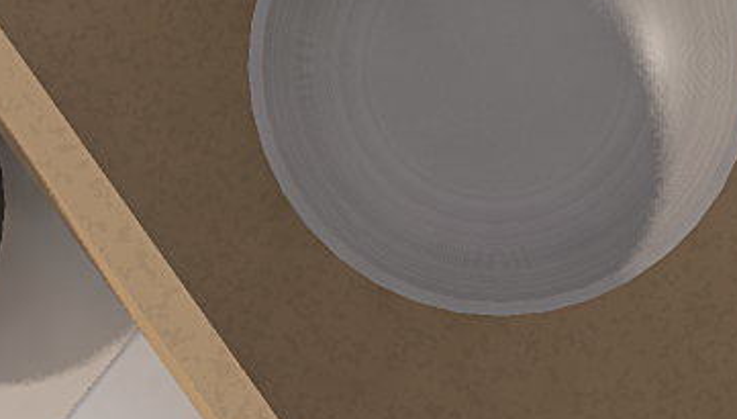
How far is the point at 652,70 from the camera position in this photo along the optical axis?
474 mm

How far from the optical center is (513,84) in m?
0.48

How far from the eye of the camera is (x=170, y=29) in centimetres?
53.3

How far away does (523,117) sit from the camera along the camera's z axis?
0.48 metres

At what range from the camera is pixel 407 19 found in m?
0.48

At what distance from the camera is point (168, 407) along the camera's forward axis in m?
0.52
